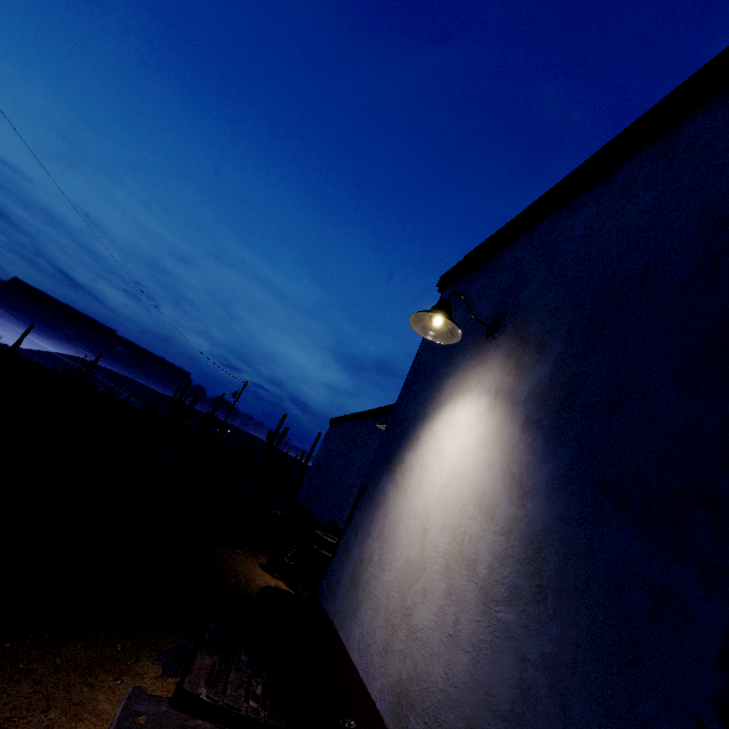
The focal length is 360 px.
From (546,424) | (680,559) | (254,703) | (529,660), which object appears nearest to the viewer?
(680,559)

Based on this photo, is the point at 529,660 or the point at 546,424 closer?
the point at 529,660

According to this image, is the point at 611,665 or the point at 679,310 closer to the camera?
the point at 611,665

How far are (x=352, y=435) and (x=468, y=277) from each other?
26.3 feet

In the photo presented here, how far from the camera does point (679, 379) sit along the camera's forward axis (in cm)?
155

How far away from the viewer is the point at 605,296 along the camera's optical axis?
2199 millimetres

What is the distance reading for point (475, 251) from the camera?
4.45 metres

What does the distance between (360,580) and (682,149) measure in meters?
3.86

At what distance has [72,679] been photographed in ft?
8.09

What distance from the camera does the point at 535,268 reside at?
3119 mm

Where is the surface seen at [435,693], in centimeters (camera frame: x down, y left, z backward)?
(169, -37, -187)

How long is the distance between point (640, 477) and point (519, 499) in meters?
0.65

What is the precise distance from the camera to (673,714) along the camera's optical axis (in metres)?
1.08

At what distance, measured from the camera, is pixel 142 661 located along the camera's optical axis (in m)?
2.93

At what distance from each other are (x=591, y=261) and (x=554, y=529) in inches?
70.4

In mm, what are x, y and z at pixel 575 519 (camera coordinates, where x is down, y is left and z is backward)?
(707, -961, -1657)

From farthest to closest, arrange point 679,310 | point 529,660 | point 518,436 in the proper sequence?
point 518,436 > point 679,310 > point 529,660

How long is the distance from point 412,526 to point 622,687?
1.69 meters

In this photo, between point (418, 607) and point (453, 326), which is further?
point (453, 326)

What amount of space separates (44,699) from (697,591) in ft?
11.4

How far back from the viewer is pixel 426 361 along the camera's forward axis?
434 centimetres

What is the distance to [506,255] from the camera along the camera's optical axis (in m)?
3.80

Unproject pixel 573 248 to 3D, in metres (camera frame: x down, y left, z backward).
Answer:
(-0.87, -1.58, -2.76)
